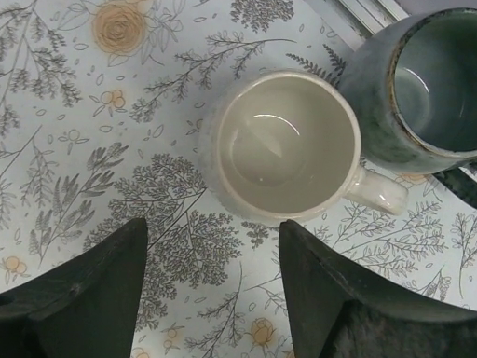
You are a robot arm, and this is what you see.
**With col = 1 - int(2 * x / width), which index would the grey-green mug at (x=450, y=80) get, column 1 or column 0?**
Column 0

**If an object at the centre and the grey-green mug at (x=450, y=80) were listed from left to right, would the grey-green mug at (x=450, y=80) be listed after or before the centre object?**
After

